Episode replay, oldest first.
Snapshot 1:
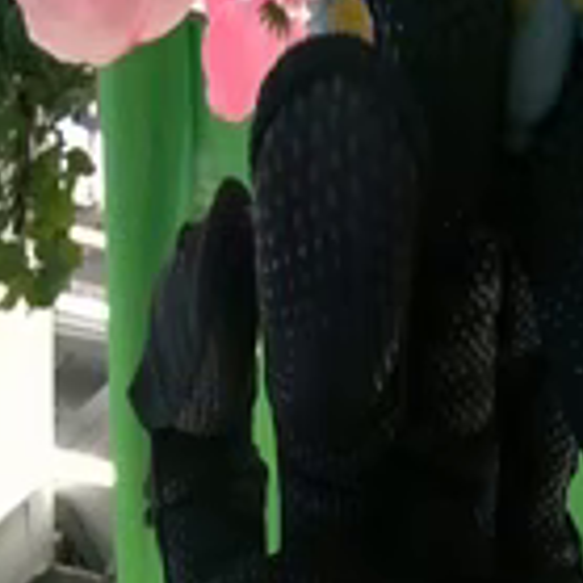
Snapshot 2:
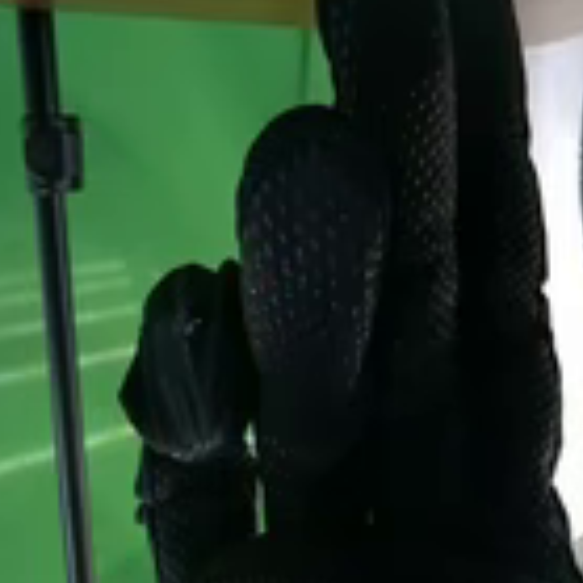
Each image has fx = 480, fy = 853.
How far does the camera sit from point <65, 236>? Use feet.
1.2 ft

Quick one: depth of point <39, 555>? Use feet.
3.8 ft

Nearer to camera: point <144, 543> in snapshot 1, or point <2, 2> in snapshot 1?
Point <144, 543> in snapshot 1

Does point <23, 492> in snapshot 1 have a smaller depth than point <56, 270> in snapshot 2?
No

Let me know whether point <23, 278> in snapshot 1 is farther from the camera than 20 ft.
No

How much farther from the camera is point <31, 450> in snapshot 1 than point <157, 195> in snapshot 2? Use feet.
7.2 ft

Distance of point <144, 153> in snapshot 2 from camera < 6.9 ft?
Yes

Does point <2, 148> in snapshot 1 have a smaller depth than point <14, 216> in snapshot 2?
No

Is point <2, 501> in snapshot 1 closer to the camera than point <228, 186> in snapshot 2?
No

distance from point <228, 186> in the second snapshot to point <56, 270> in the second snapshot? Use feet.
2.8 ft

